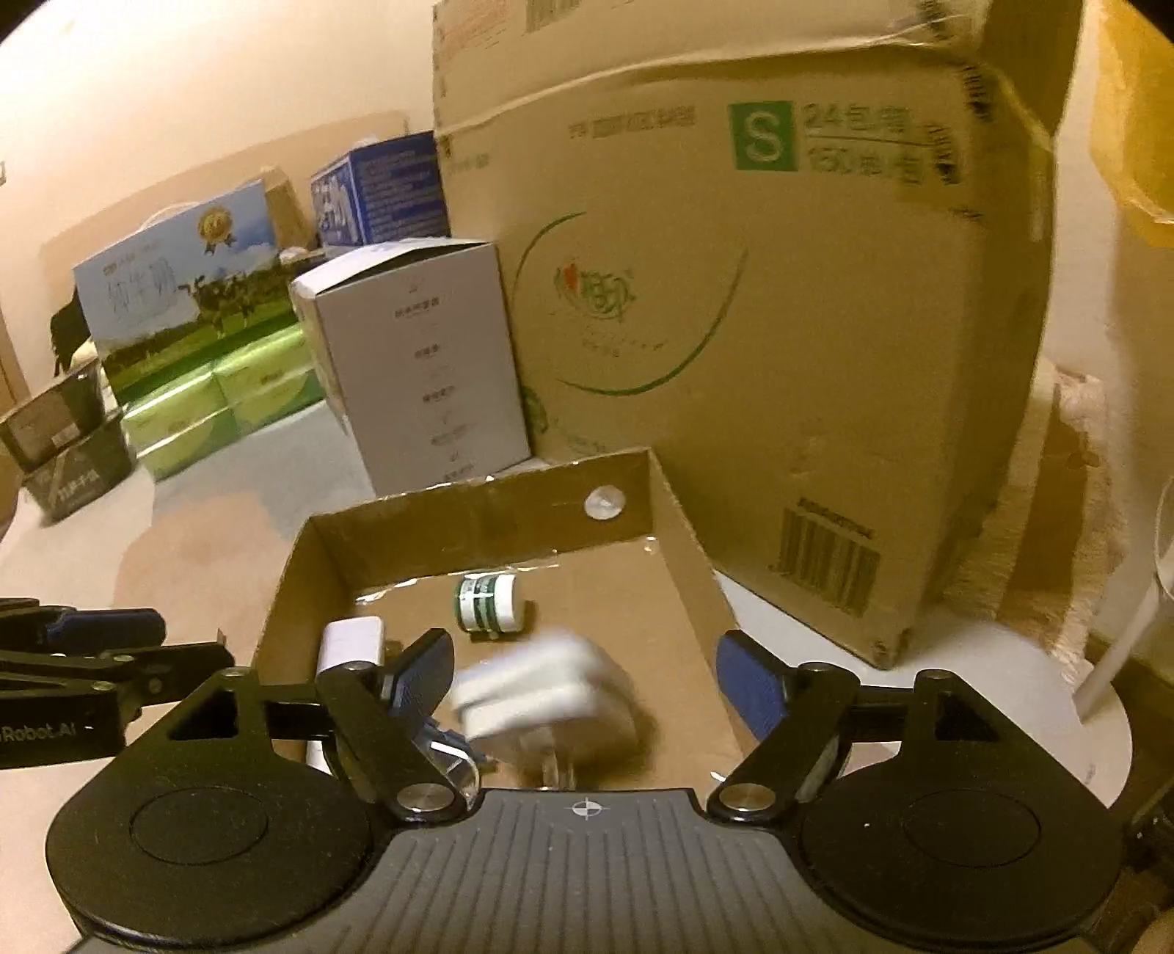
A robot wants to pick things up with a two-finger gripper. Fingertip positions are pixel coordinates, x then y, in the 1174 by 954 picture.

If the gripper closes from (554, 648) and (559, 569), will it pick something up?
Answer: No

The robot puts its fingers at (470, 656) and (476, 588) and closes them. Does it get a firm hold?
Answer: Yes

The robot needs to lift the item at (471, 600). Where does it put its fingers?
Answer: [[427, 622], [559, 637]]

